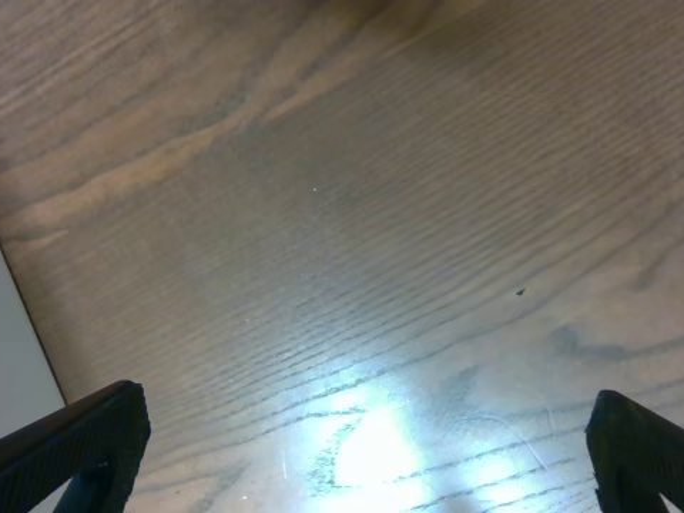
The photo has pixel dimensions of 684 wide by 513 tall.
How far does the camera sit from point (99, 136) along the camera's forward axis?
276mm

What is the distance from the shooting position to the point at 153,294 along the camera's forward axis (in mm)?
287

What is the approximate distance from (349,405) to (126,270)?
160 mm

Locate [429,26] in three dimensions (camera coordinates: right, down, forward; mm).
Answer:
(47, -124, 245)

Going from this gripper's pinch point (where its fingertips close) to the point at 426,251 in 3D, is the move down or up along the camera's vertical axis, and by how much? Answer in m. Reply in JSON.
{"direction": "up", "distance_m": 0.037}

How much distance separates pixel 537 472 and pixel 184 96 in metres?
0.306

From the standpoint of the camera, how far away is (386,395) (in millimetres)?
279

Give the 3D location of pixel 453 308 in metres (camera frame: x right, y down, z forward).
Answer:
(0.065, 0.030, 0.266)

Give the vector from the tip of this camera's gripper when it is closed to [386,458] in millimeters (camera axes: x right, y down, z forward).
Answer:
(24, 90, 191)

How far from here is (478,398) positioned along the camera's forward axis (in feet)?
0.895

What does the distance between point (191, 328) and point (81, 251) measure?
8.2 cm

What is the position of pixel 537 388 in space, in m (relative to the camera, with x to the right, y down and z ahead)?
(0.116, 0.078, 0.268)

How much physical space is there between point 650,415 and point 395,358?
20.4 centimetres

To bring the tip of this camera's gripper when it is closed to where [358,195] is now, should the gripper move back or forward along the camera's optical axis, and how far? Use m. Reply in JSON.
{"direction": "forward", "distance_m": 0.168}

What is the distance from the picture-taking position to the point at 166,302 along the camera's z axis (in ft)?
0.941

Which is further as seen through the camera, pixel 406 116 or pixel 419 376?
pixel 419 376

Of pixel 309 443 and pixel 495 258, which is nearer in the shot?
pixel 495 258

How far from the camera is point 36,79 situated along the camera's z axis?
0.275 m

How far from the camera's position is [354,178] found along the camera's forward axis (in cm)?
26.2

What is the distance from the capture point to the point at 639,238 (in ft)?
0.815

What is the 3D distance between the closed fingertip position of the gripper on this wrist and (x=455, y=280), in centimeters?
18.1

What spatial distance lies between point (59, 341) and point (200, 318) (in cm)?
9.5

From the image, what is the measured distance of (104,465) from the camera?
85mm

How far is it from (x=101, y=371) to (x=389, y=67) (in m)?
0.256
